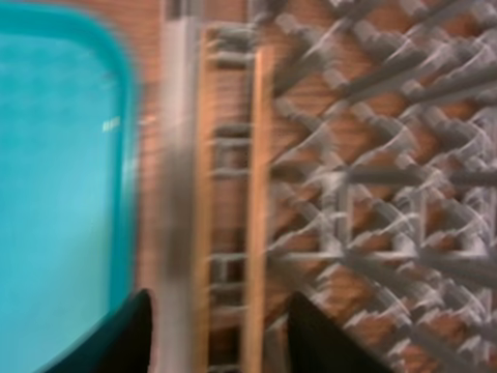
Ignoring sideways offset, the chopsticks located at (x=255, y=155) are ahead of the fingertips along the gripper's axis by 12.7 cm.
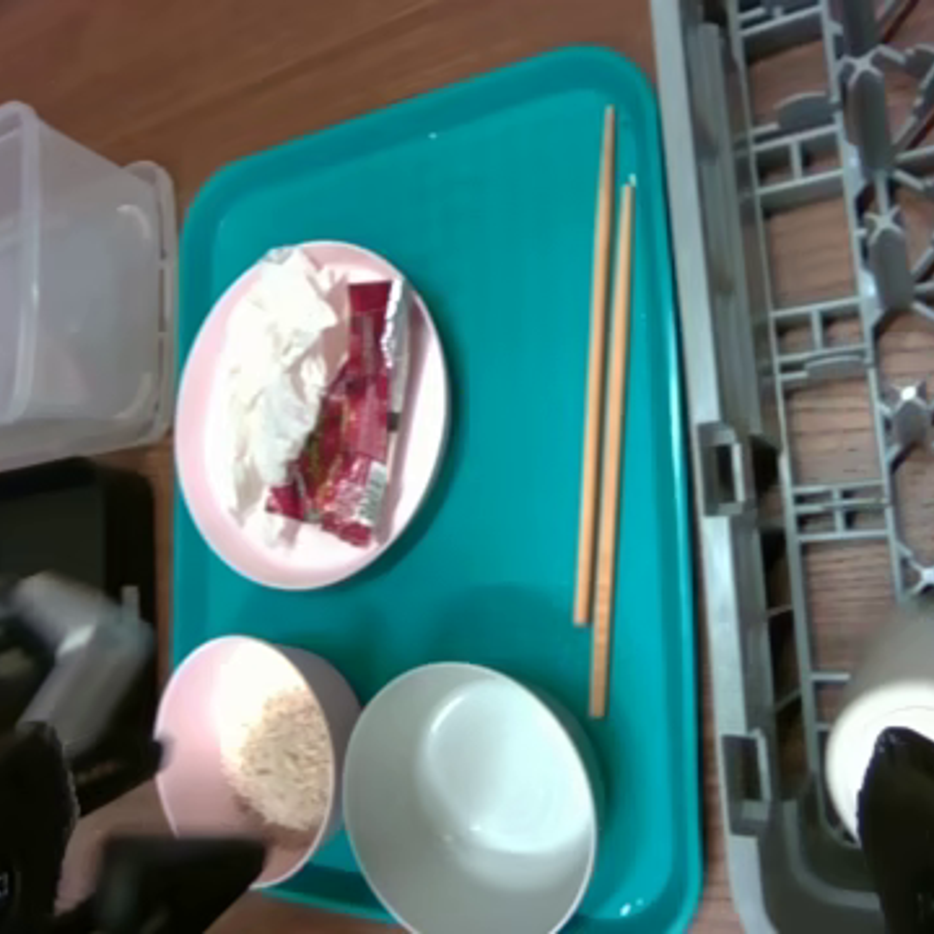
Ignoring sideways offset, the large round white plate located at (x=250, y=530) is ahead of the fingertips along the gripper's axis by 34.2 cm.
